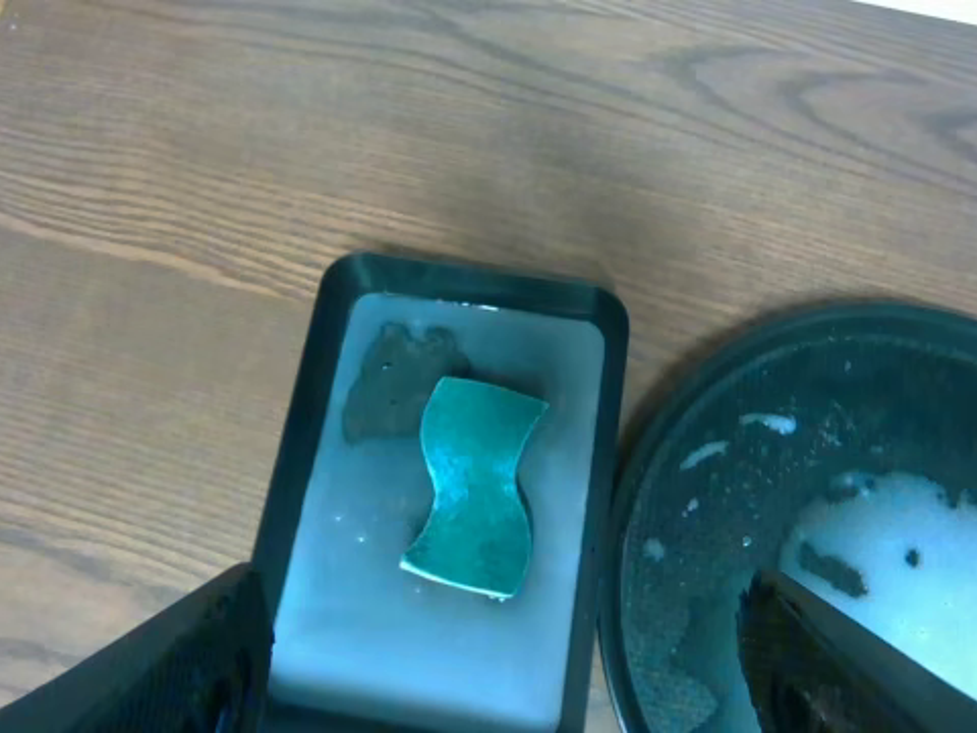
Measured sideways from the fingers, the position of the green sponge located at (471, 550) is 18mm left.
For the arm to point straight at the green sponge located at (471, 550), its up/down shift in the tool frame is 178mm down.
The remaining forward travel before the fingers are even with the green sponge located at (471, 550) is 210mm.
